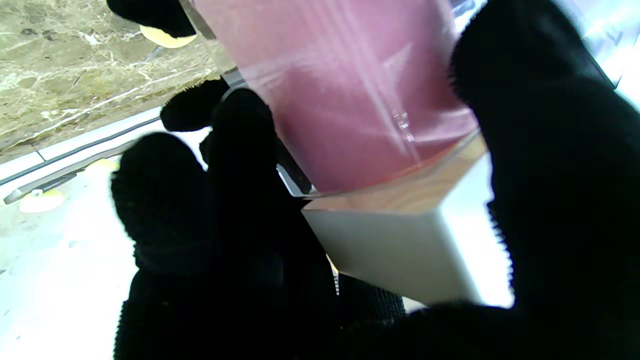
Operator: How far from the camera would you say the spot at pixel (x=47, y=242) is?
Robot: 0.348 metres.
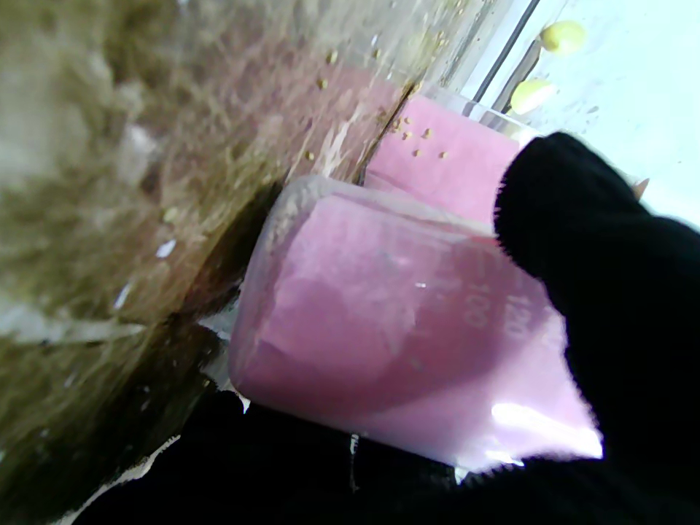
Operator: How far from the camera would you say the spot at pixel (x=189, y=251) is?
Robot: 0.077 metres.
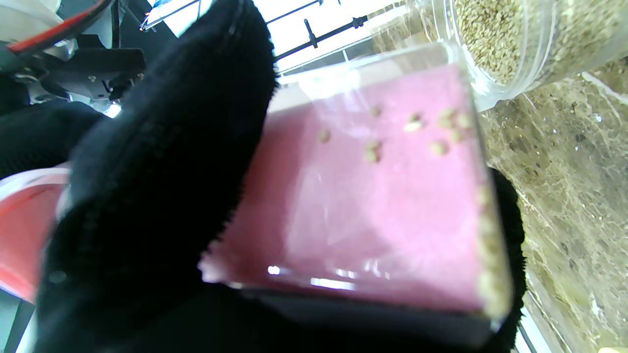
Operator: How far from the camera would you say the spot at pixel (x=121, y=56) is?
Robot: 0.187 metres.
